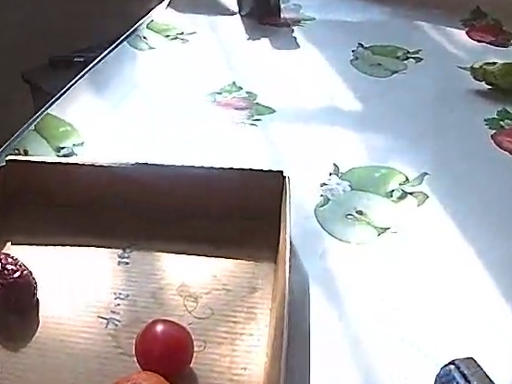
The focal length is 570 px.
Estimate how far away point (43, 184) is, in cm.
39.2
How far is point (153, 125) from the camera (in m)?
0.50
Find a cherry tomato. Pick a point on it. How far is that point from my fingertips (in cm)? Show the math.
Where the fingertips would meet: pixel (208, 347), depth: about 13.1 cm
Cherry tomato: pixel (162, 350), depth: about 26.9 cm
Ahead = object depth - fingertip depth = 26.9 - 13.1 = 13.8 cm
Right of the fingertips: about -2.2 cm
Down from the fingertips: about 3.8 cm
Distance = sqrt(ahead^2 + right^2 + down^2) = sqrt(13.8^2 + (-2.2)^2 + 3.8^2) = 14.5 cm
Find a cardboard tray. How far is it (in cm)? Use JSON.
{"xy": [120, 245], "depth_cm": 36.4}
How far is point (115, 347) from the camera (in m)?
0.30
